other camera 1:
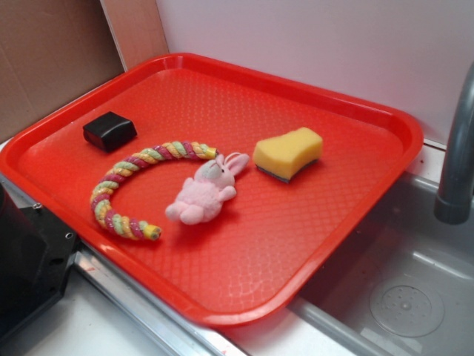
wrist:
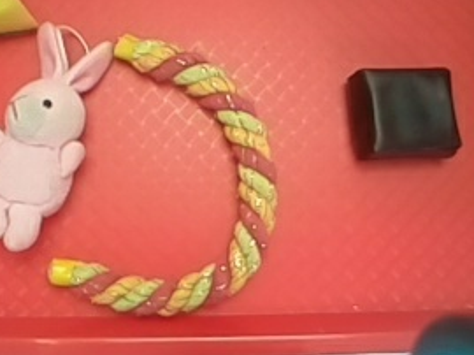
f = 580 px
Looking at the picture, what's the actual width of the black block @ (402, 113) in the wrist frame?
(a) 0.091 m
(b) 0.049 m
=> b
